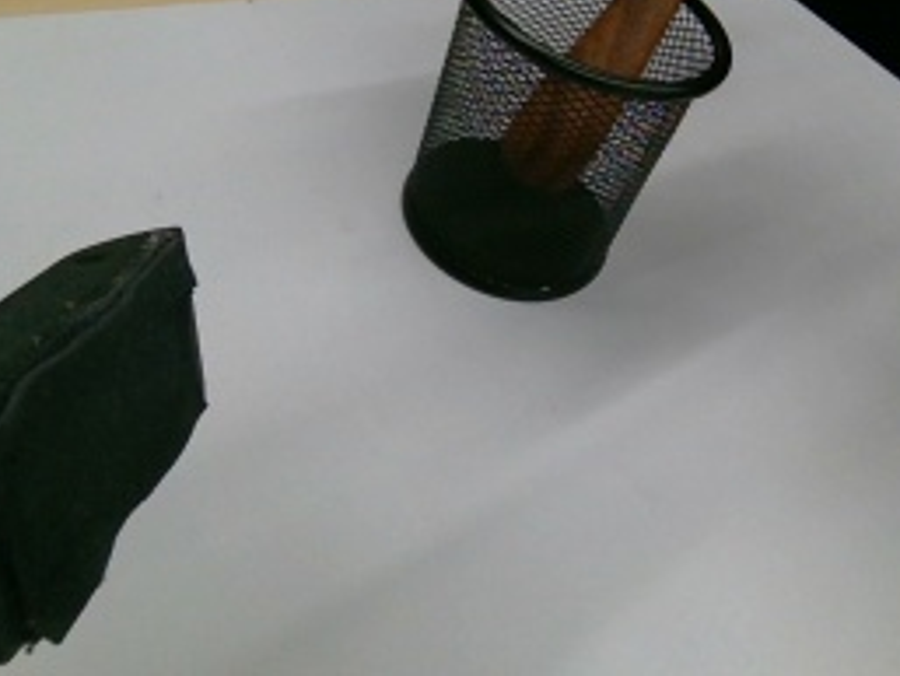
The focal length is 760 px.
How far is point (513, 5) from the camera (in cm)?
26.0
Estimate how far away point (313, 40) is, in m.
0.346
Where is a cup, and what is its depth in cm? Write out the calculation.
Pixel: (520, 236)
Endpoints: (447, 54), (644, 181)
Size in pixels = √((644 - 447)² + (181 - 54)²) = 234 px
Real size ≈ 7.4 cm
Distance = focal length × real size / size in pixels = 760 × 7.4 / 234 = 24.0 cm
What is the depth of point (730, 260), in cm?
33.0
